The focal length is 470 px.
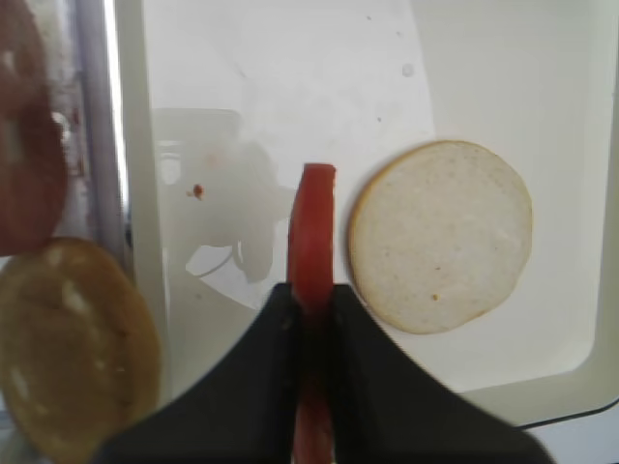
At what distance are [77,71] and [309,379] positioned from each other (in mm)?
160

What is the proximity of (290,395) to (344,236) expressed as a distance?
5.59 inches

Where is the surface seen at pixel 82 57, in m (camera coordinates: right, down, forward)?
(-0.093, -0.062, 0.195)

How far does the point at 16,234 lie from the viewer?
0.153 meters

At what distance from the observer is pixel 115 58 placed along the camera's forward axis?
197 mm

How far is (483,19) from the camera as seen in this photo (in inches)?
8.96

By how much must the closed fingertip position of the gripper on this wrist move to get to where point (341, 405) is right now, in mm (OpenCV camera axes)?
(5, 9, -31)

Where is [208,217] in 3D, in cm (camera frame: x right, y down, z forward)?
(-4.7, 0.4, 21.5)

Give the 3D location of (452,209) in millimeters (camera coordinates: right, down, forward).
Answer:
(67, 0, 226)

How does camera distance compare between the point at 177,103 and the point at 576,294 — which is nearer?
the point at 177,103

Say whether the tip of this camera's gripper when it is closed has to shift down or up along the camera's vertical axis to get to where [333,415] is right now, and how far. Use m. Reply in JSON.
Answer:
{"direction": "down", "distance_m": 0.018}

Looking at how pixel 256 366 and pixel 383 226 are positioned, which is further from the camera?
pixel 383 226

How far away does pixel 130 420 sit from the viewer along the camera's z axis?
16.3cm

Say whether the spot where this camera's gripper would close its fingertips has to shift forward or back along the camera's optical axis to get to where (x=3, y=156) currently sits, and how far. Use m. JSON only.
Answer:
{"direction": "forward", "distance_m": 0.023}

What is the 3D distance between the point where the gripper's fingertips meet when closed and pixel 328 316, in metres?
0.015

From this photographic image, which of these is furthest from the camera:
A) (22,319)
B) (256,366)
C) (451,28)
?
(451,28)

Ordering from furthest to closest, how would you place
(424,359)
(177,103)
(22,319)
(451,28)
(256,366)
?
(424,359), (451,28), (177,103), (22,319), (256,366)

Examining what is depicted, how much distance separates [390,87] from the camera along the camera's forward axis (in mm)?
223

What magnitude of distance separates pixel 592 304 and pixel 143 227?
9.67 inches

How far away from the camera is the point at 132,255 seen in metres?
0.189

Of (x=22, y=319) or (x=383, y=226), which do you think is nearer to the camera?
(x=22, y=319)

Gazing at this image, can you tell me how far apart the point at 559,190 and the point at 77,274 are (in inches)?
9.12

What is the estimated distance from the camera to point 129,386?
0.529ft

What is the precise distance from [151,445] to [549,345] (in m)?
0.268

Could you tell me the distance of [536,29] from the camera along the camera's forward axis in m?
0.234

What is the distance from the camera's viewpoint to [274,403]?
0.067 meters

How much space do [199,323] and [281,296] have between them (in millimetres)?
128
